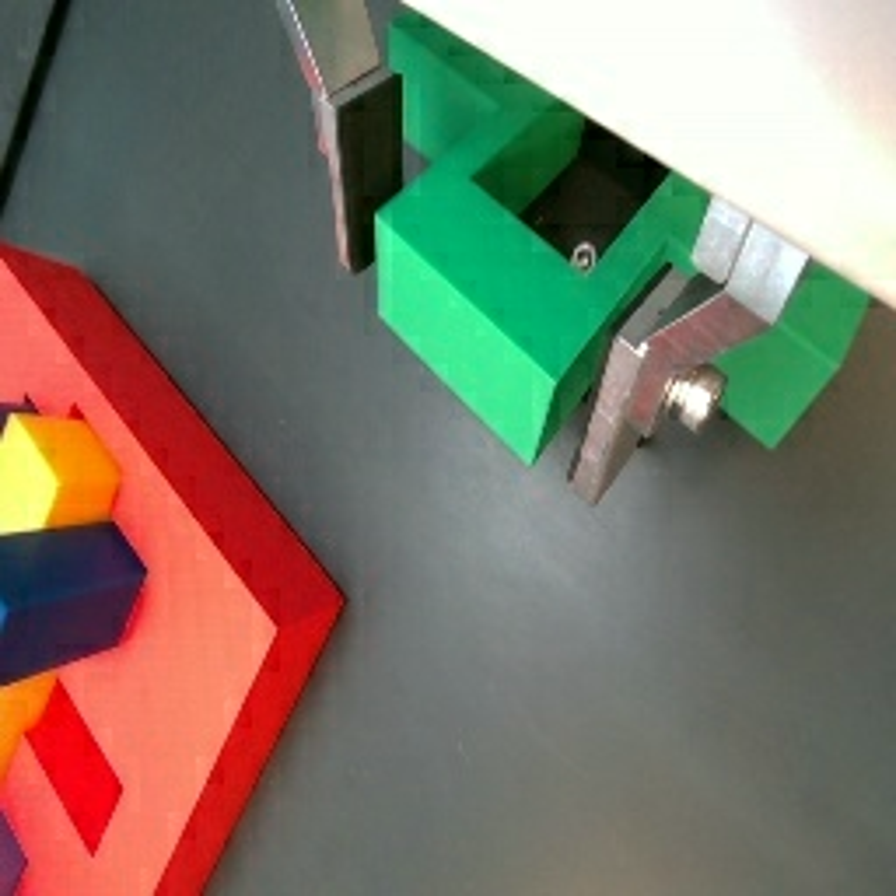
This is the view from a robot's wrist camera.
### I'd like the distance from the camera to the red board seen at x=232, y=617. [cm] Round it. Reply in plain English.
The red board seen at x=232, y=617 sits about 22 cm away.

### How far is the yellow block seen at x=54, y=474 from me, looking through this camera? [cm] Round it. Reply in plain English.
22 cm or so.

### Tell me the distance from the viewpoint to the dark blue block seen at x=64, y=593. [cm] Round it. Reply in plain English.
Around 20 cm.

